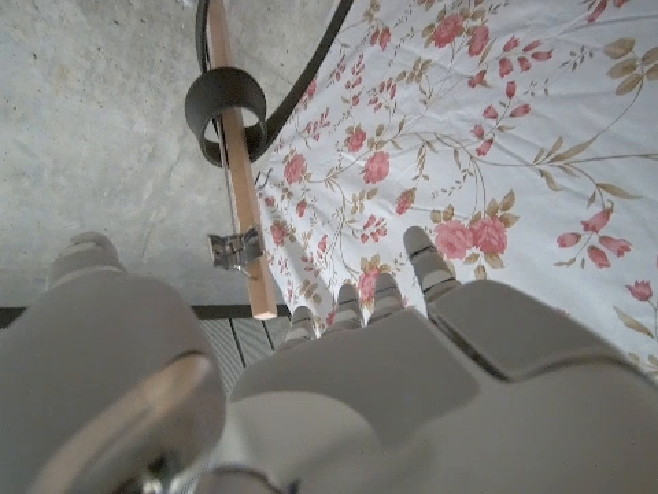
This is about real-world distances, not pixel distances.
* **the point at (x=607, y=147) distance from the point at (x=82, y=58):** 0.97 meters
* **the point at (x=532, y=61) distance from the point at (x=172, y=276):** 1.27 meters
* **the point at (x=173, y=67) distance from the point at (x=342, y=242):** 0.61 meters
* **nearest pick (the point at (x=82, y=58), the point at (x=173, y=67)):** the point at (x=82, y=58)
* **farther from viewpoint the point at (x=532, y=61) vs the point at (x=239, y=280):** the point at (x=239, y=280)
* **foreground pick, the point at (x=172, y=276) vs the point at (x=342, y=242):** the point at (x=342, y=242)
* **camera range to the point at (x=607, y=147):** 0.40 meters
